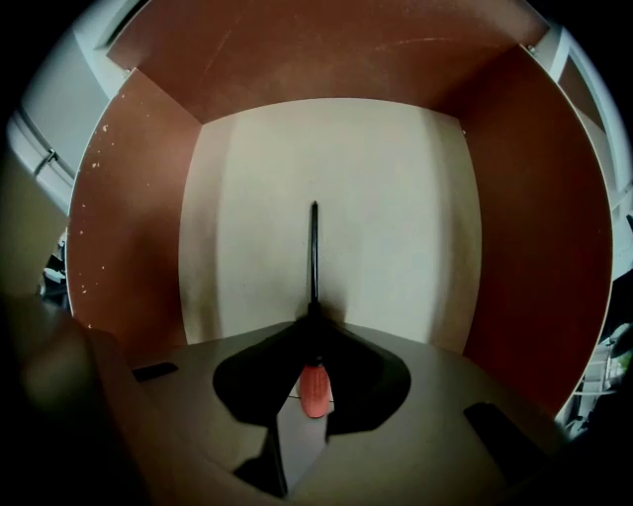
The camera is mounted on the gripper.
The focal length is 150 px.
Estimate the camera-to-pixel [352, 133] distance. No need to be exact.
Maybe 11 cm.

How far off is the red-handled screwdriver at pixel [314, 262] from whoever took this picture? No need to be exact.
Approximately 11 cm.

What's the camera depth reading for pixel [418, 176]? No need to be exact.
The depth is 11 cm.

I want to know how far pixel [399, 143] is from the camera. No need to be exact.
Depth: 11 cm.

